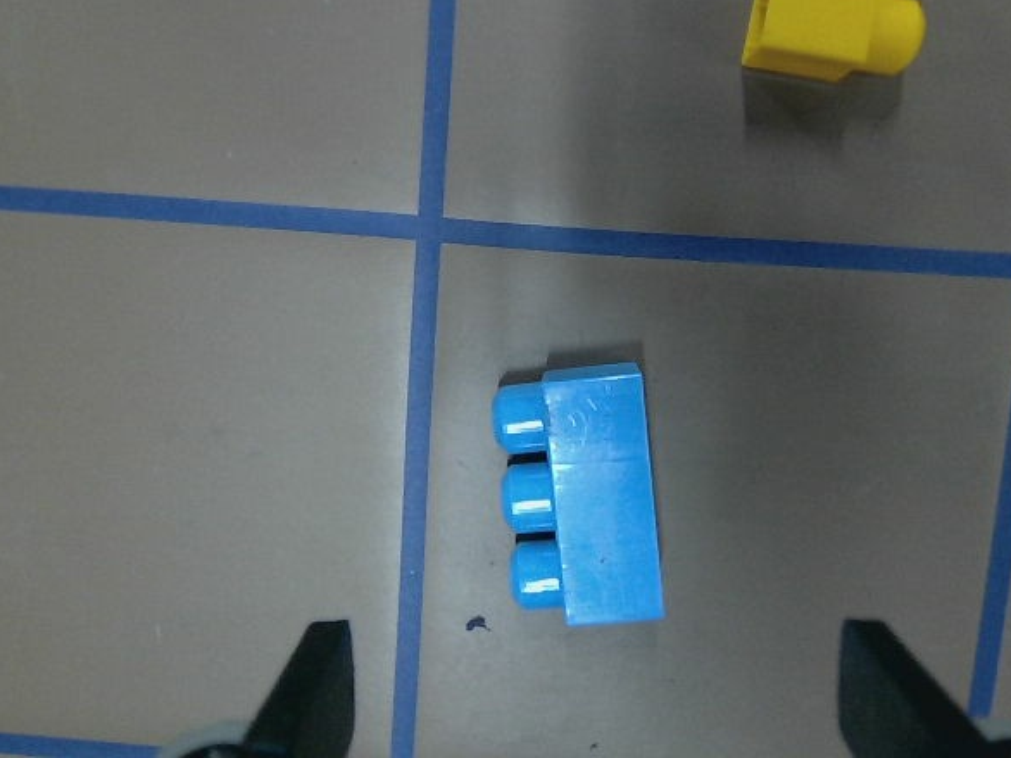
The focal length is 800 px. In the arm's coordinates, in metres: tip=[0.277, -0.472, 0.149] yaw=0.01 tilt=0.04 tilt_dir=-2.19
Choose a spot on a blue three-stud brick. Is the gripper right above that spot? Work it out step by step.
Blue three-stud brick: at (604, 489)
Going straight down, the gripper lands at: (581, 451)
Offset right in the picture ≈ 0.009 m
Offset up in the picture ≈ -0.015 m
Picture right, in the arm's axes = (cos(yaw), sin(yaw)) = (cos(0.01), sin(0.01)) = (1.000, 0.010)
Picture up, in the arm's axes = (-sin(yaw), cos(yaw)) = (-0.010, 1.000)
Move = offset right × picture right + offset up × picture up = 0.009 × (1.000, 0.010) + (-0.015) × (-0.010, 1.000) = (0.009, -0.015) m
Target = tip + move = (0.277, -0.472) + (0.009, -0.015) = (0.286, -0.487) m
Length of the move = √(0.009² + (-0.015)²) = 0.017 m
Lined up (within 0.02 m)? 0.017 < 0.02, so yes
